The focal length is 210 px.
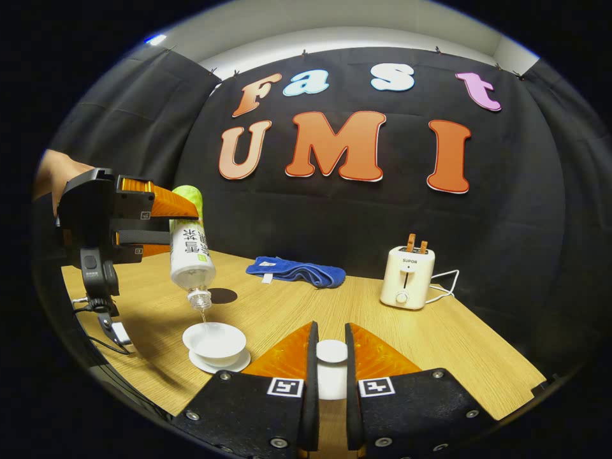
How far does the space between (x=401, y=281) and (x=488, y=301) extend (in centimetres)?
44.9

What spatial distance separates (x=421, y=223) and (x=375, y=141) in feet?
1.190

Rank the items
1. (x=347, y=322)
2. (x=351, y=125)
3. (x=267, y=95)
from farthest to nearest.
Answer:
(x=267, y=95)
(x=351, y=125)
(x=347, y=322)

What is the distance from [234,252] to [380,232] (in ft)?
2.141

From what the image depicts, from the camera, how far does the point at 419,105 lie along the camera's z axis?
54.1 cm

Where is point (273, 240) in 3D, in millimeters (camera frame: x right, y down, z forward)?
(-134, 49, 831)

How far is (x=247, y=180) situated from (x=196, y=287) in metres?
0.707

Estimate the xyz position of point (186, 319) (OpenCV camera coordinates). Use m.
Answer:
(-0.252, 0.203, 0.324)

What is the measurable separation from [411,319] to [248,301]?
0.397 metres

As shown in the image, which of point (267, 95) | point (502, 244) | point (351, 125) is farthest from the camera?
point (267, 95)

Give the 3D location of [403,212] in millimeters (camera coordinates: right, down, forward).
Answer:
(322, -66, 614)

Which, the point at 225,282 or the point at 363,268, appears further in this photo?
the point at 363,268

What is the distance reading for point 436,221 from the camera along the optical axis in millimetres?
567

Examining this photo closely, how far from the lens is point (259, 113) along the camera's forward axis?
82.8 cm

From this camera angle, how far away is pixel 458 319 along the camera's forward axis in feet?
1.087

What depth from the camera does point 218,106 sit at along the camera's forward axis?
962mm

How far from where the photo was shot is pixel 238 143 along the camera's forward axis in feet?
2.796

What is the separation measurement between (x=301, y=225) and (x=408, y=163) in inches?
18.36

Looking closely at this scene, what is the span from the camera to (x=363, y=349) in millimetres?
100

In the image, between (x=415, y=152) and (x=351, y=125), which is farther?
(x=351, y=125)

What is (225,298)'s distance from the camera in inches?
18.35

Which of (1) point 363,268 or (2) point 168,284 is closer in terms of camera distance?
(2) point 168,284

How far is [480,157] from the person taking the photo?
0.459m
